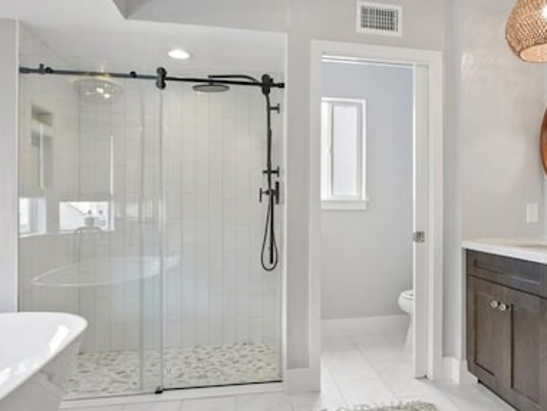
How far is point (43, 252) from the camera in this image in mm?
2887

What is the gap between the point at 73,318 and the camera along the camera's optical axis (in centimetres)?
212

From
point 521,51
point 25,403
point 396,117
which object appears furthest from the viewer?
point 396,117

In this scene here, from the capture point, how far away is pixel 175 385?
2.85 metres

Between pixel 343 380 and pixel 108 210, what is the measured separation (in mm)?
1854

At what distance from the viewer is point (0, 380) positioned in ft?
6.84

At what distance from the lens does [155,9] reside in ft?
8.49

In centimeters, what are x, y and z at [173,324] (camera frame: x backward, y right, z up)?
(-324, -68, -83)

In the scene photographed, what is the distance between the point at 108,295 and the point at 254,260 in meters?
0.97

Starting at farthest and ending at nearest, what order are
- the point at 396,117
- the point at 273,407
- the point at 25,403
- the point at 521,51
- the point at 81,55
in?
the point at 396,117, the point at 81,55, the point at 273,407, the point at 521,51, the point at 25,403

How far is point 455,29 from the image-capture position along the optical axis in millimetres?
2576

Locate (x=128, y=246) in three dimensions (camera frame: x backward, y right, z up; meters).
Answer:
(-3.03, -0.92, -0.26)

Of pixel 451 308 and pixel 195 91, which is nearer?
pixel 451 308

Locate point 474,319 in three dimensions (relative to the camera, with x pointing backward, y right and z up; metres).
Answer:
(-2.49, 1.23, -0.70)

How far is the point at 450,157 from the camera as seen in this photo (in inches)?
103

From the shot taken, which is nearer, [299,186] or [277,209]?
[299,186]

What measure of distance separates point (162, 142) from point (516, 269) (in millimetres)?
2331

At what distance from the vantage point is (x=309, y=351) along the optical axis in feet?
8.59

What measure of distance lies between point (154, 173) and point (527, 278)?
2360mm

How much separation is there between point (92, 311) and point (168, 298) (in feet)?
1.50

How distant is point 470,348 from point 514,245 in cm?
73

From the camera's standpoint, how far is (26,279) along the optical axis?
2.81m

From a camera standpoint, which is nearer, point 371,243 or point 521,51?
point 521,51
